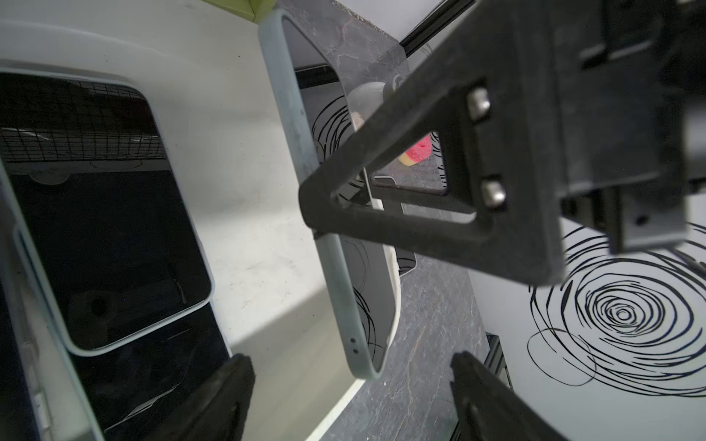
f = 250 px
(1) Taking depth into account, what's the distance between the spot at pixel (261, 271) and the phone at (297, 126), in meters? Tell me briefly.
Solution: About 0.165 m.
(2) Could you check if the spot at pixel (581, 267) is closer to the camera than 0.7 m? Write 1 for yes and 0 for no.
Solution: 1
(3) I want to know how far the box floor at (237, 198) is from the camera. I need it in meters. Tell me briefly.
Solution: I'd estimate 0.228 m.
(4) Please tell me whether the spot at pixel (96, 385) or the phone at (297, 126) is farther from the camera. Tell me briefly.
Solution: The spot at pixel (96, 385) is deeper.
